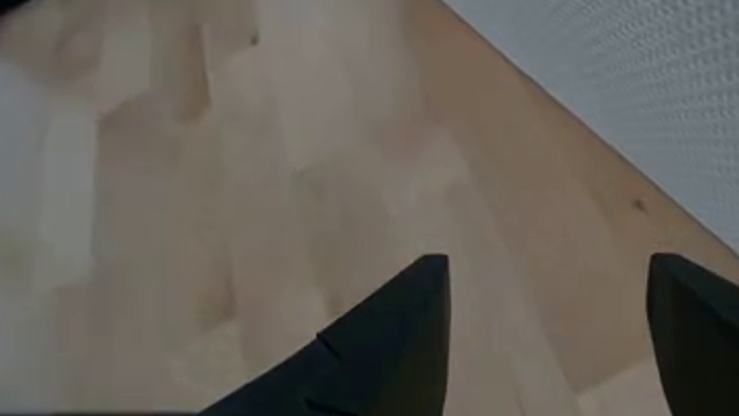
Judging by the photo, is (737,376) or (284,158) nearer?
(737,376)

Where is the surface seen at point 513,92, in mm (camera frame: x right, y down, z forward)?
(73, -59, 328)

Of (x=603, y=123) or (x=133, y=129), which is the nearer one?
(x=603, y=123)

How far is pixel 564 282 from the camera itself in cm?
26.2

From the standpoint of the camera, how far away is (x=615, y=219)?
0.869 ft

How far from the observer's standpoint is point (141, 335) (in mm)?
356

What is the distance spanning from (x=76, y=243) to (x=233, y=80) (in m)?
0.13

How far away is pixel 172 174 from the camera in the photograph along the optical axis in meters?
0.42

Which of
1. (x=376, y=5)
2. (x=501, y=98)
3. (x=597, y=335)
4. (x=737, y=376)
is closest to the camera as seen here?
(x=737, y=376)

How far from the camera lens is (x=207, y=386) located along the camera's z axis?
0.32 meters

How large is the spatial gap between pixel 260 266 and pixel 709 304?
0.928 ft

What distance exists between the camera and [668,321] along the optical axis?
0.09 m

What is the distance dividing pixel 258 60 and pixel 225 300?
0.17 m

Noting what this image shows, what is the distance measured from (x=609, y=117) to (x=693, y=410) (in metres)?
0.19

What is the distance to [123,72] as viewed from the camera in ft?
1.67

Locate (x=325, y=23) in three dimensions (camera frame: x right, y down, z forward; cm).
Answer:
(-2.7, -12.0, 43.2)

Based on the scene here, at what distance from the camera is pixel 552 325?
0.26 meters

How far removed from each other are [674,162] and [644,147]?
0.070ft

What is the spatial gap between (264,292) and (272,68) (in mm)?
162

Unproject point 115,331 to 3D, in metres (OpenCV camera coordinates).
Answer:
(-0.127, 0.062, 0.366)

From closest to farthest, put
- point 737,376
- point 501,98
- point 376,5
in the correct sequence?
point 737,376
point 501,98
point 376,5

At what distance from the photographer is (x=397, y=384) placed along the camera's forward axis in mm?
72

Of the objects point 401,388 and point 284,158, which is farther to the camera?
point 284,158
